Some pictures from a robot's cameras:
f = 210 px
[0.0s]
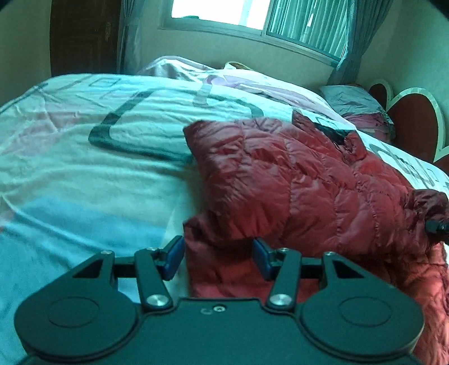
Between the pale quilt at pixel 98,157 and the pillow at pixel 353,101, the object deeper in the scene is the pillow.
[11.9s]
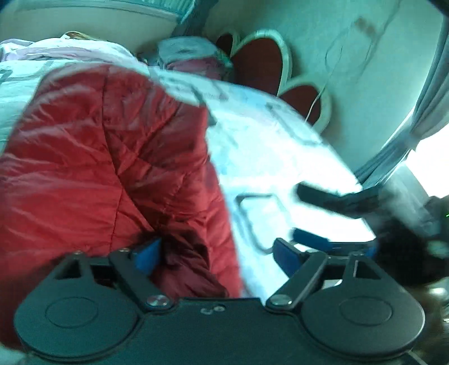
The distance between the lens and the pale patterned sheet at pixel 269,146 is forty-nine centimetres.
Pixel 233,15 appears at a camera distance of one hundred forty-seven centimetres.
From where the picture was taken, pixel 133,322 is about five centimetres away.
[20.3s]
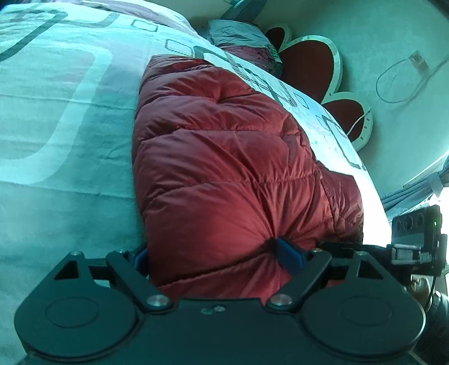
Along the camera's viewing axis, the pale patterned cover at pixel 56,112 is thirteen centimetres out.
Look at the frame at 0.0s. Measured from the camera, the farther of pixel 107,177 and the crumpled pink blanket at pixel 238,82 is the crumpled pink blanket at pixel 238,82.
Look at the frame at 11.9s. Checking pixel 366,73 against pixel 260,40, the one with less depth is pixel 366,73.
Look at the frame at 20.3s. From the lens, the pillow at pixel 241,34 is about one hundred fifteen centimetres away.
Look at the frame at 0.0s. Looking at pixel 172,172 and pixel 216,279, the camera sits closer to pixel 216,279.
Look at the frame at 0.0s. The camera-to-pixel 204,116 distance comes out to thirty-three centimetres.
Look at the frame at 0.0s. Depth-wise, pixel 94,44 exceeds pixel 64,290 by one hundred fourteen centimetres.
